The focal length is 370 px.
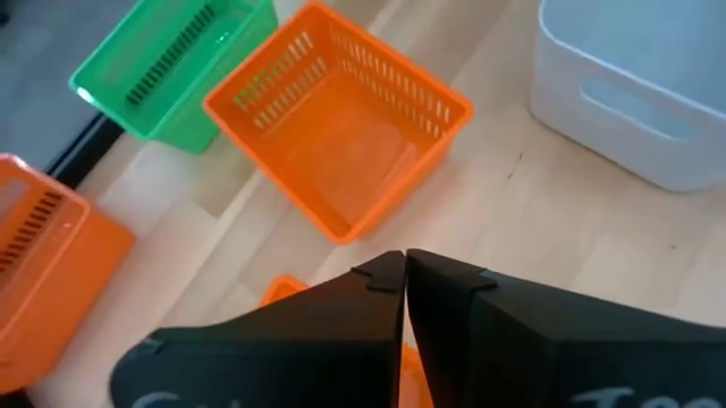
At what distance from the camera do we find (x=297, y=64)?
284 millimetres

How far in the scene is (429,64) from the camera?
0.294m

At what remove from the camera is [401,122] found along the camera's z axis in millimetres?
281

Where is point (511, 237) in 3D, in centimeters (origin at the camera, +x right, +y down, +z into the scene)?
(9.4, 1.9, 23.7)

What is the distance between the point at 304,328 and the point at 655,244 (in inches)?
9.93

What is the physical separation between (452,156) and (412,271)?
18.6 cm

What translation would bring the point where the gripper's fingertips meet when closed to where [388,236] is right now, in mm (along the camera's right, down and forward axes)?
(5, 1, 144)

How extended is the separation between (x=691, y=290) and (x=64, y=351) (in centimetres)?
42.5

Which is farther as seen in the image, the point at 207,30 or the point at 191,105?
the point at 207,30

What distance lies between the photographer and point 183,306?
26.8cm

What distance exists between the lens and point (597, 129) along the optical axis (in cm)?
22.7

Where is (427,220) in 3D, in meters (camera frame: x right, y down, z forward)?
(0.042, 0.009, 0.252)

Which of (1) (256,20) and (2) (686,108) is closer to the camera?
(2) (686,108)

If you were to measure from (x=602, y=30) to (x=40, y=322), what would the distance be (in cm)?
45.5

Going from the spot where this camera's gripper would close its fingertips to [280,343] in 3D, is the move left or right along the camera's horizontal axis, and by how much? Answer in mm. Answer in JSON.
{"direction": "left", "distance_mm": 18}

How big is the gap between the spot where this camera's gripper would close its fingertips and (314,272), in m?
0.155

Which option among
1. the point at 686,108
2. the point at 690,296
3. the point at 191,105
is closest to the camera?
the point at 686,108

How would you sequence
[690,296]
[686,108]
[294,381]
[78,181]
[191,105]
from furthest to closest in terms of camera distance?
[78,181] > [191,105] > [690,296] > [686,108] > [294,381]

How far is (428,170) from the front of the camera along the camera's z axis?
0.792 feet

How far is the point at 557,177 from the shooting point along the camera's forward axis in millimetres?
244

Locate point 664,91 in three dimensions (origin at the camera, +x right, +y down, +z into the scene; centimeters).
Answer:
(14.2, -5.5, 17.3)

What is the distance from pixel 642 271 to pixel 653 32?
17.9cm

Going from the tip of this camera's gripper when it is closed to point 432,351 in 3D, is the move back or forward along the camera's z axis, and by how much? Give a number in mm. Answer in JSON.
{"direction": "back", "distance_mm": 36}

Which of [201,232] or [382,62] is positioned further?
[201,232]

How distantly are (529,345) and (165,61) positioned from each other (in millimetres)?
395

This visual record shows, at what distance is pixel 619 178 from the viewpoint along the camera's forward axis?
23.6cm

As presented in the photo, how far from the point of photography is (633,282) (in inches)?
8.45
